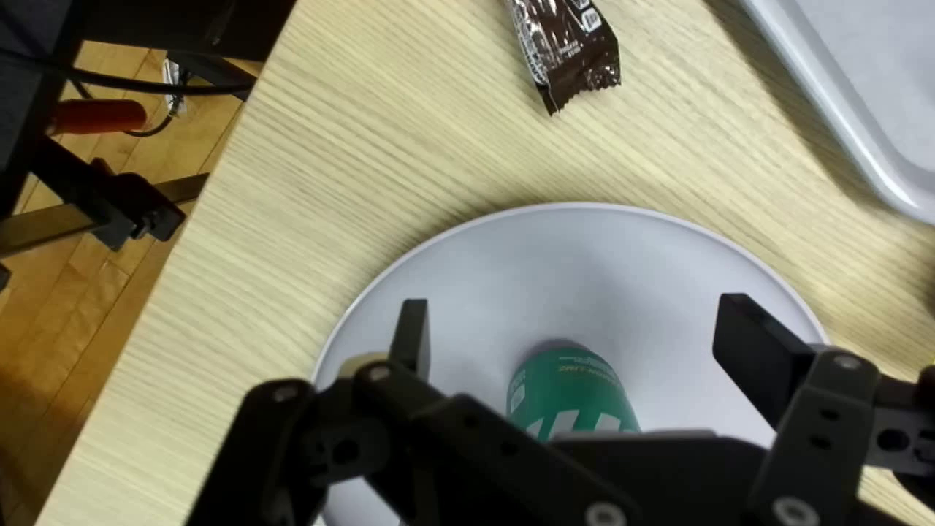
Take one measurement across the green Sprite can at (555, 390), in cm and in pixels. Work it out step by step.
Physical size ≈ 5.1 cm
Endpoints: (508, 395), (620, 384)
Size in the image = √((620 − 508)² + (395 − 384)²) = 113 px
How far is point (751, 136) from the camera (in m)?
0.231
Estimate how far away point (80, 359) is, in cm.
113.8
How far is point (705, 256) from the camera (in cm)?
23.5
